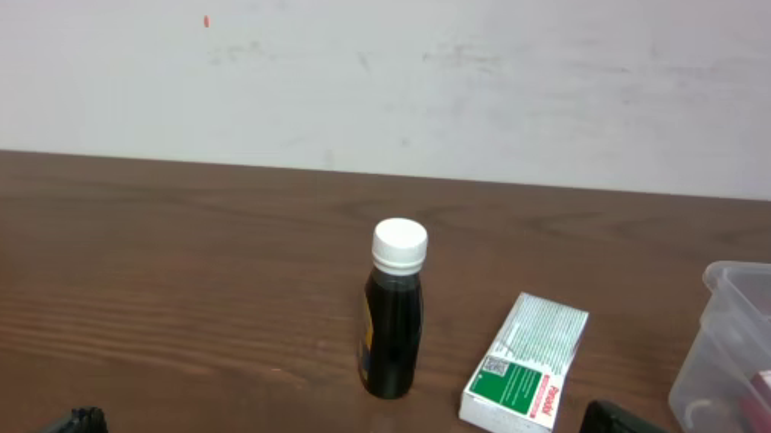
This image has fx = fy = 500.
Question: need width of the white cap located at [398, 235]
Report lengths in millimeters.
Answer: approximately 28 mm

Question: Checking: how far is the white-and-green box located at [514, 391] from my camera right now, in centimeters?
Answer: approximately 28.7 cm

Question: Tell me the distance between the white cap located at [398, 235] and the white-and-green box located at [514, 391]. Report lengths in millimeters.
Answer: approximately 115 mm

